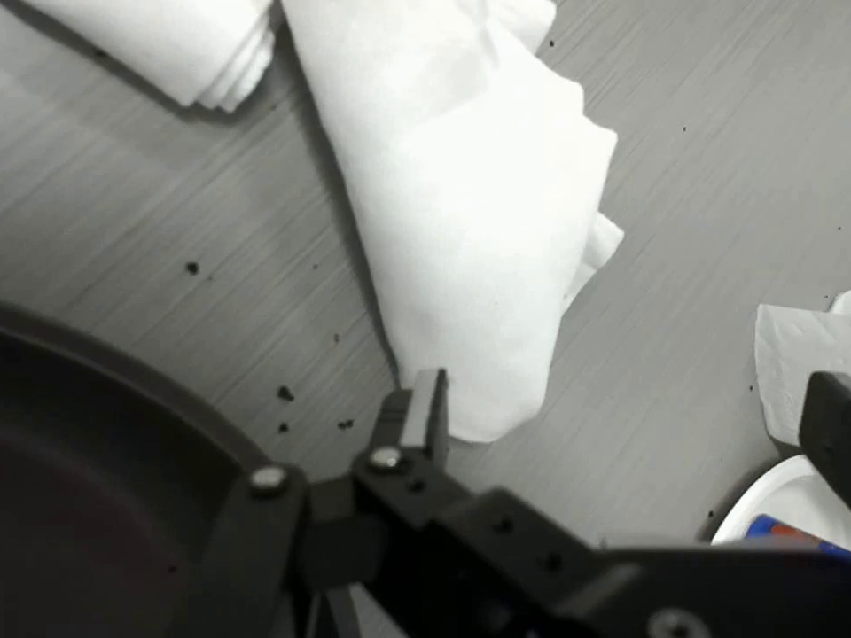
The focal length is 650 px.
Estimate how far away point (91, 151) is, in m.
0.200
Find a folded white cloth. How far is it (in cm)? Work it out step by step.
Position in the image: (473, 239)
Opposite edges: (358, 230), (613, 150)
Apparent size = sqrt((613 - 358)**2 + (230 - 150)**2) = 267 px
Real size ~ 10.1 cm
Distance = focal length * real size / apparent size = 650 * 10.1 / 267 = 24.6 cm
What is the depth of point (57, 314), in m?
0.201
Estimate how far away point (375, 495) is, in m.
0.107
